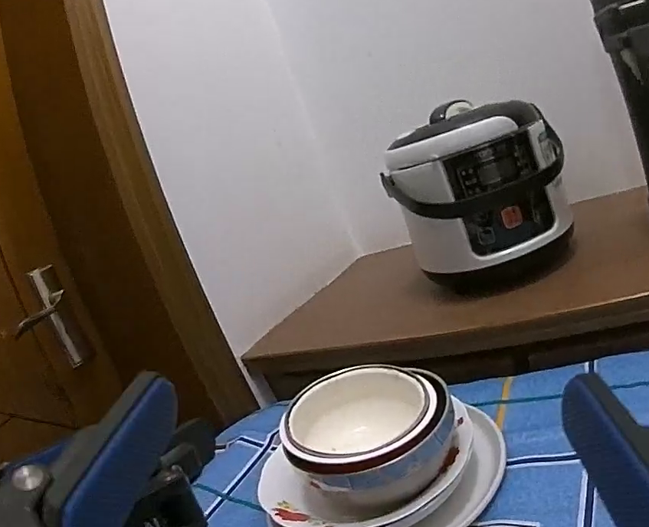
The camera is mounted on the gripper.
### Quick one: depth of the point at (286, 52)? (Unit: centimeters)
87.8 centimeters

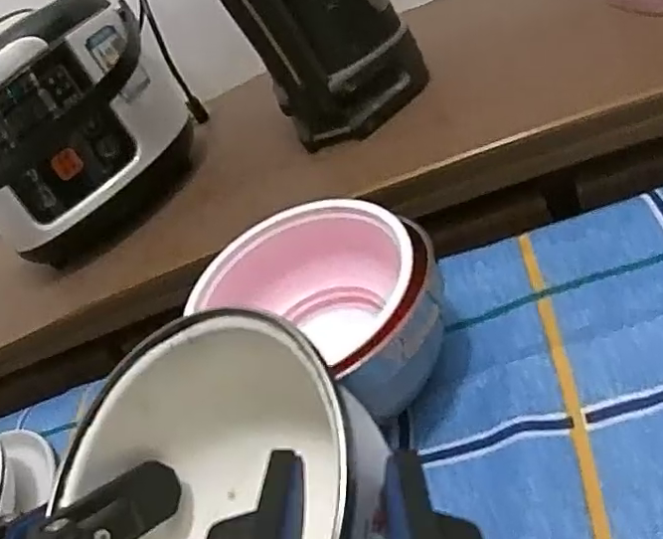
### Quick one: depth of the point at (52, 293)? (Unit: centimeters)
49.1 centimeters

